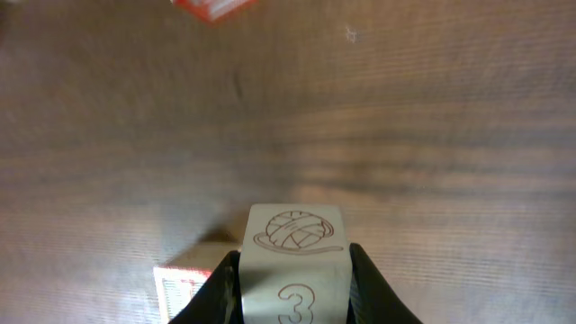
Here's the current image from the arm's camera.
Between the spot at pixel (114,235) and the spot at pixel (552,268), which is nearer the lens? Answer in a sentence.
The spot at pixel (552,268) is nearer.
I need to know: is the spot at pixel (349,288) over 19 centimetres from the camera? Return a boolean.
False
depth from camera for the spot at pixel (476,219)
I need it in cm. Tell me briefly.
Roughly 12.0 centimetres.
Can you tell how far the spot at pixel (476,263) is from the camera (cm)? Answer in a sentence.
It's 12.2 centimetres away.
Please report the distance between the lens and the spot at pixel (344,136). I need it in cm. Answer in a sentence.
It's about 12.9 centimetres away.
